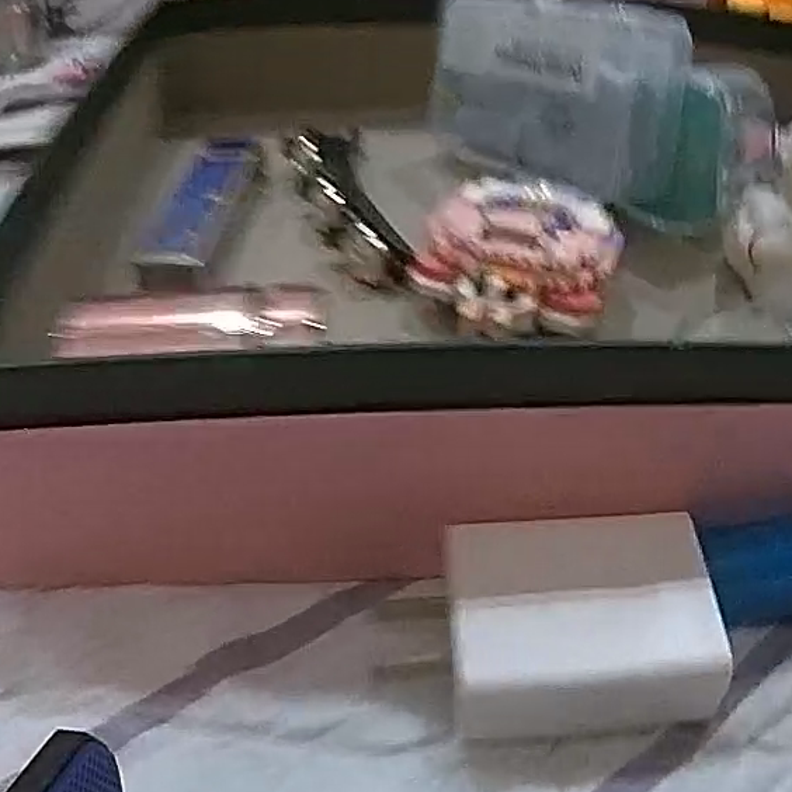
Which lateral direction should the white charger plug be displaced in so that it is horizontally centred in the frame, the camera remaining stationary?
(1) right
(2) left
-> 2
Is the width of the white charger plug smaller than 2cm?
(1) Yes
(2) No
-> 2
